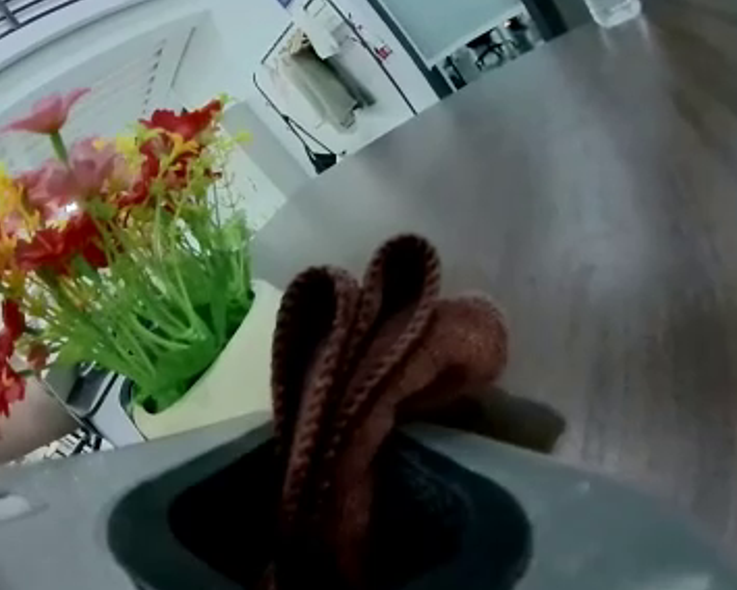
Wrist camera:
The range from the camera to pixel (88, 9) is 117.3 cm.
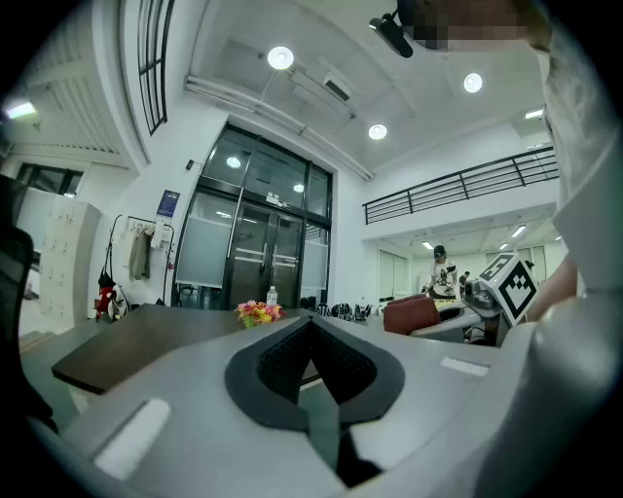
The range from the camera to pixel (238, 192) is 278.9 cm.
